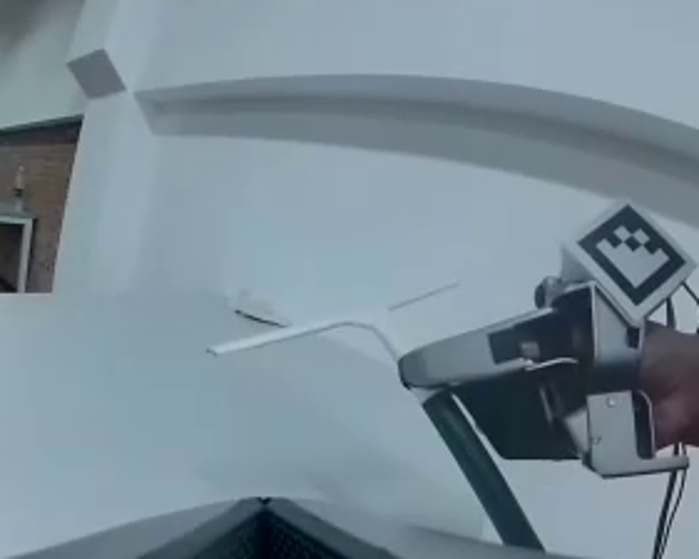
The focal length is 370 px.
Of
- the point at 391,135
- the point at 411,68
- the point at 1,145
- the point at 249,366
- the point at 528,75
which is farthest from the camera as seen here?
the point at 1,145

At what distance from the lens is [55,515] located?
22.0 cm

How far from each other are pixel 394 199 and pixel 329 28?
1.797ft

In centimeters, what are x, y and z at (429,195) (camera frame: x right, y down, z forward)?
(22.3, -23.5, 106.1)

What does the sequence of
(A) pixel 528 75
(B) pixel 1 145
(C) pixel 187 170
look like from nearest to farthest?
(A) pixel 528 75 < (C) pixel 187 170 < (B) pixel 1 145

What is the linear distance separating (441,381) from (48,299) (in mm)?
884

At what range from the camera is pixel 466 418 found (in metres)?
0.249

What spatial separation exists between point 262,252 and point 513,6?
1.023 m

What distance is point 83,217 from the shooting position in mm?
1481

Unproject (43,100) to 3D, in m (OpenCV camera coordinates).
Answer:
(-2.115, -1.388, 2.054)

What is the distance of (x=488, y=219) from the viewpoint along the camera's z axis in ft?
3.258

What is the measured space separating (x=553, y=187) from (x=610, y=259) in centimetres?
83.3

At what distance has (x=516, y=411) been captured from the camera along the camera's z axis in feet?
0.803

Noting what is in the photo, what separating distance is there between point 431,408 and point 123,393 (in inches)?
17.19

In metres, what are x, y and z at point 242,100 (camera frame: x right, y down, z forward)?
(-0.389, -0.705, 1.365)

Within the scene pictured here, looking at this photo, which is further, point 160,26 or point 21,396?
point 160,26

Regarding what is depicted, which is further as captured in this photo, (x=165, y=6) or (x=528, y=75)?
(x=165, y=6)

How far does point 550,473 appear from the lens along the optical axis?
86.5cm

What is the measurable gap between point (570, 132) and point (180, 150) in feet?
4.658

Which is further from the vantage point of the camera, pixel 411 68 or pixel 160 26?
pixel 160 26

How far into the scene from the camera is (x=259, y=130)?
1.318 m

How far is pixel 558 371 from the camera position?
220mm

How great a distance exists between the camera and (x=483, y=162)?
1008 millimetres
